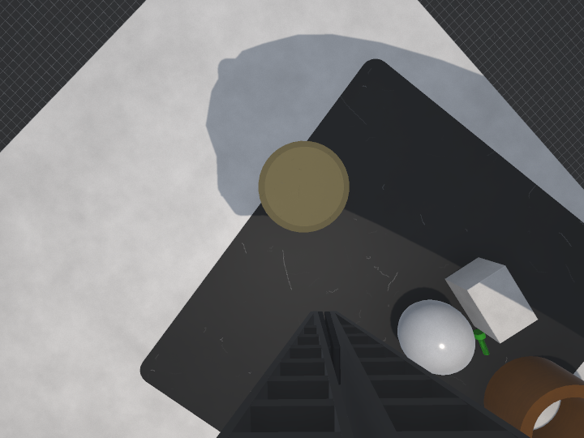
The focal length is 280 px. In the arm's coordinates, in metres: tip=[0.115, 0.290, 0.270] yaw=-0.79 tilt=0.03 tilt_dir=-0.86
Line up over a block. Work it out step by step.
Block: at (491, 298)
Going straight down, the gripper lands at: (300, 246)
Offset right in the image: about 0.178 m
Offset up in the image: about -0.049 m
Image right, in the arm's axes = (cos(yaw), sin(yaw)) = (cos(-0.79), sin(-0.79)) = (0.704, -0.710)
Image up, in the arm's axes = (-sin(yaw), cos(yaw)) = (0.710, 0.704)
Move = offset right * image right + offset up * image up = 0.178 * (0.704, -0.710) + (-0.049) * (0.710, 0.704) = (0.091, -0.161) m
New position = tip + move = (0.115, 0.290) + (0.091, -0.161) = (0.206, 0.129) m
Distance to move = sqrt(0.091^2 + (-0.161)^2) = 0.185 m
Lined up to begin with (within 0.02 m)? 0.185 >= 0.02, so no
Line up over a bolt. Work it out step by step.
Bolt: at (481, 341)
Going straight down, the gripper lands at: (300, 246)
Offset right in the image: about 0.191 m
Offset up in the image: about -0.105 m
Image right, in the arm's axes = (cos(yaw), sin(yaw)) = (cos(-0.79), sin(-0.79)) = (0.704, -0.710)
Image up, in the arm's axes = (-sin(yaw), cos(yaw)) = (0.710, 0.704)
Move = offset right * image right + offset up * image up = 0.191 * (0.704, -0.710) + (-0.105) * (0.710, 0.704) = (0.060, -0.210) m
New position = tip + move = (0.115, 0.290) + (0.060, -0.210) = (0.175, 0.080) m
Distance to move = sqrt(0.060^2 + (-0.210)^2) = 0.218 m
Lined up to begin with (within 0.02 m)? 0.218 >= 0.02, so no
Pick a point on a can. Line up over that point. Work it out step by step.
Can: at (303, 186)
Going straight down, the gripper lands at: (300, 246)
Offset right in the image: about -0.005 m
Offset up in the image: about 0.057 m
Image right, in the arm's axes = (cos(yaw), sin(yaw)) = (cos(-0.79), sin(-0.79)) = (0.704, -0.710)
Image up, in the arm's axes = (-sin(yaw), cos(yaw)) = (0.710, 0.704)
Move = offset right * image right + offset up * image up = -0.005 * (0.704, -0.710) + 0.057 * (0.710, 0.704) = (0.037, 0.044) m
New position = tip + move = (0.115, 0.290) + (0.037, 0.044) = (0.152, 0.334) m
Distance to move = sqrt(0.037^2 + 0.044^2) = 0.057 m
Lined up to begin with (within 0.02 m)? 0.057 >= 0.02, so no
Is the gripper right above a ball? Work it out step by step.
Ball: at (436, 337)
Going straight down, the gripper lands at: (300, 246)
Offset right in the image: about 0.113 m
Offset up in the image: about -0.072 m
Image right, in the arm's axes = (cos(yaw), sin(yaw)) = (cos(-0.79), sin(-0.79)) = (0.704, -0.710)
Image up, in the arm's axes = (-sin(yaw), cos(yaw)) = (0.710, 0.704)
Move = offset right * image right + offset up * image up = 0.113 * (0.704, -0.710) + (-0.072) * (0.710, 0.704) = (0.028, -0.131) m
New position = tip + move = (0.115, 0.290) + (0.028, -0.131) = (0.143, 0.159) m
Distance to move = sqrt(0.028^2 + (-0.131)^2) = 0.134 m
Lined up (within 0.02 m)? 0.134 >= 0.02, so no
